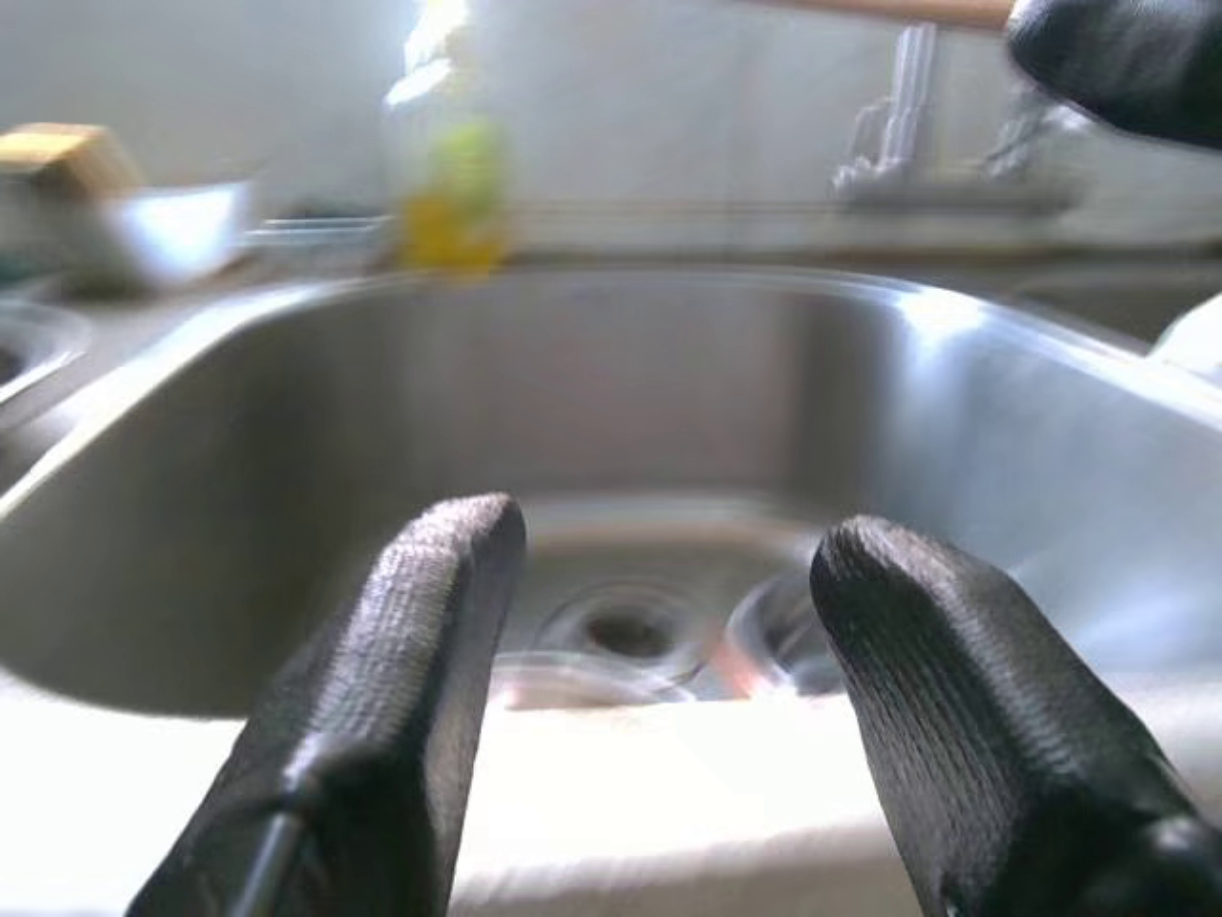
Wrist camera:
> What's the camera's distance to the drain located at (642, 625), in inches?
That's 20.4 in.
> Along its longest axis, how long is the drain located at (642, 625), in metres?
It comes to about 0.099 m.
